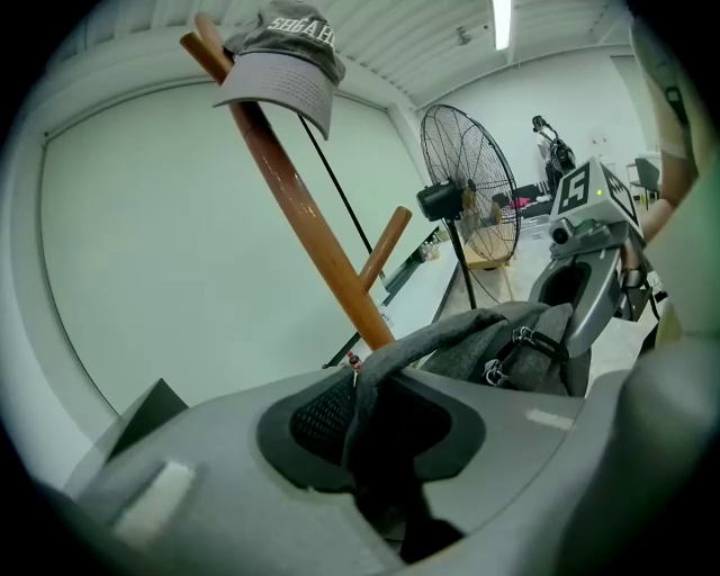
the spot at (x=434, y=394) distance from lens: 0.062 meters
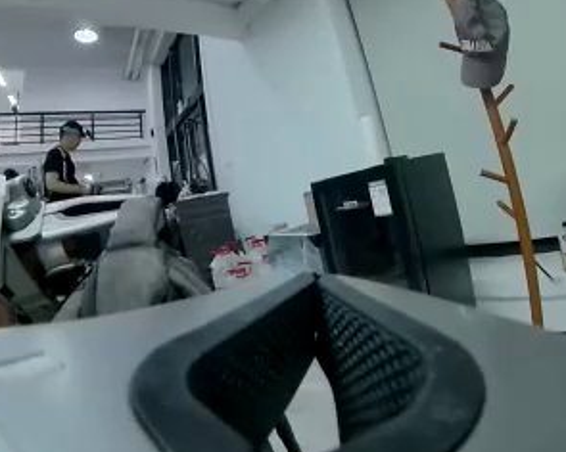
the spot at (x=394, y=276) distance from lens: 0.903 meters
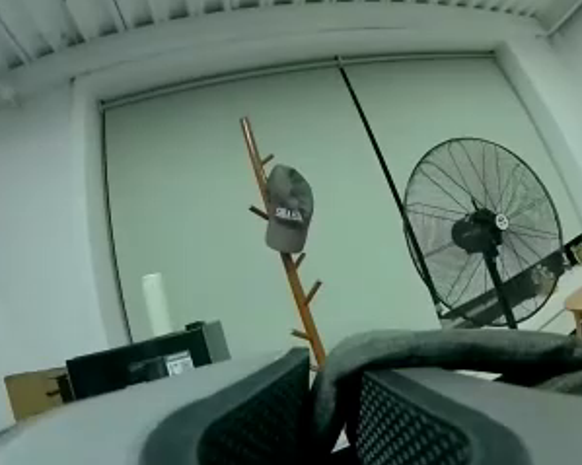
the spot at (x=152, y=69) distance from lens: 1.700 meters
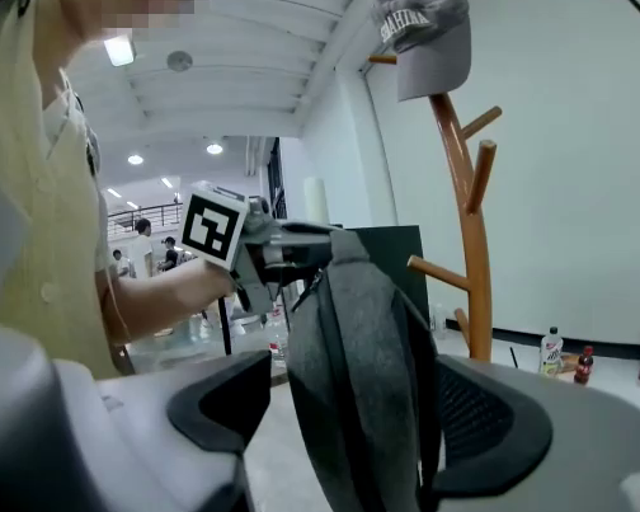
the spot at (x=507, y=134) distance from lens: 0.517 meters
